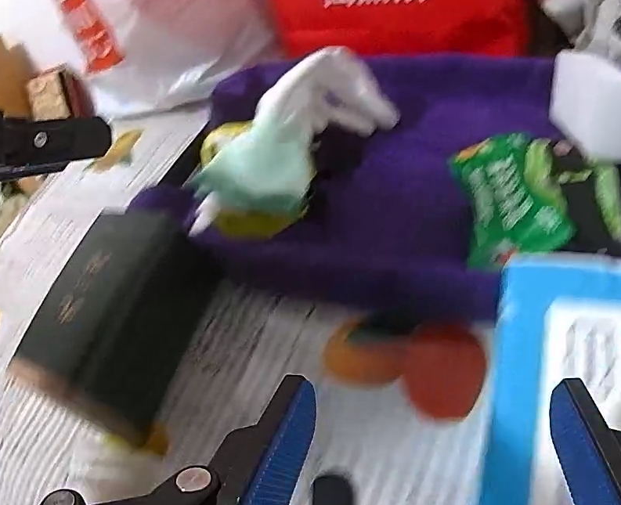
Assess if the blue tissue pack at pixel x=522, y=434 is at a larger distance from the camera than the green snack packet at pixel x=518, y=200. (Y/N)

N.

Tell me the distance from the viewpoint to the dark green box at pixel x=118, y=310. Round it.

0.23 m.

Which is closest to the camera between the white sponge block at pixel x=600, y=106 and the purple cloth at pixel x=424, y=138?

The white sponge block.

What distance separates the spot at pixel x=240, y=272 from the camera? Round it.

0.28 m.

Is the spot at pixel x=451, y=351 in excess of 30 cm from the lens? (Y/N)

N.

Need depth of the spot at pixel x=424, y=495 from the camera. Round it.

0.19 m.

